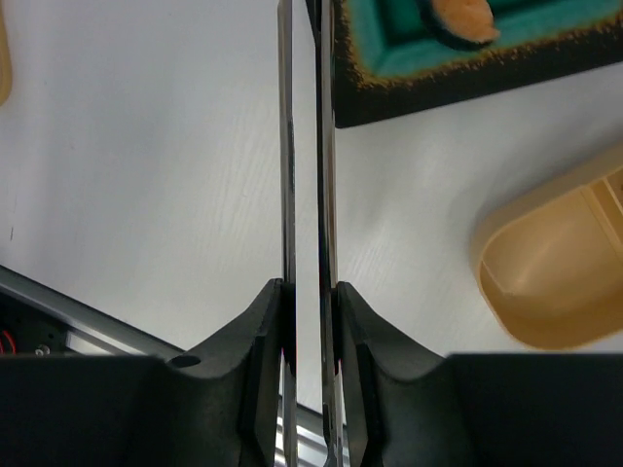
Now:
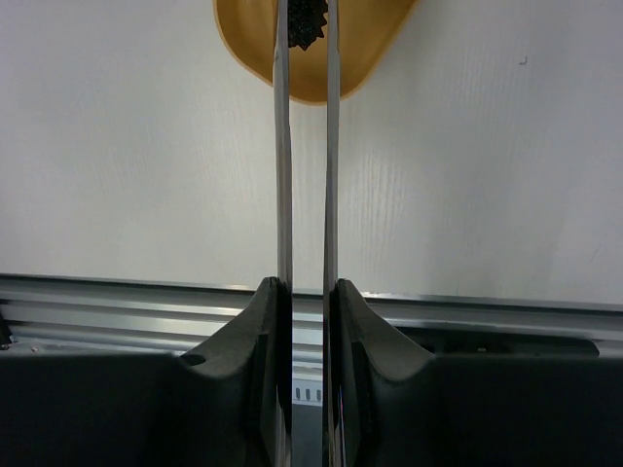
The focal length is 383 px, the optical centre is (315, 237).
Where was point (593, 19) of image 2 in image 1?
out of view
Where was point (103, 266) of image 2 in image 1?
hidden
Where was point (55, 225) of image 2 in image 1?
[182, 294]
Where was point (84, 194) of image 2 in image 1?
[230, 284]
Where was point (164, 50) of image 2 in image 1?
[388, 217]
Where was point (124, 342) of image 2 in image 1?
hidden
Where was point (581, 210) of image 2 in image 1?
out of view
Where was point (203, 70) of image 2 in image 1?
[414, 247]
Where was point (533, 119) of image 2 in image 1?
out of view
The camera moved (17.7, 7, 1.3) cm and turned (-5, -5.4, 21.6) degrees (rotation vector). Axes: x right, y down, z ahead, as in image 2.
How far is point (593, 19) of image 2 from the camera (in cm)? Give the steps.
Match in image 1: out of view, so can't triangulate
Depth by eye ≈ 22.8 cm
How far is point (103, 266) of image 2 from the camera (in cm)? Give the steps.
Match in image 1: hidden, so can't triangulate
Depth by eye ≈ 37.2 cm
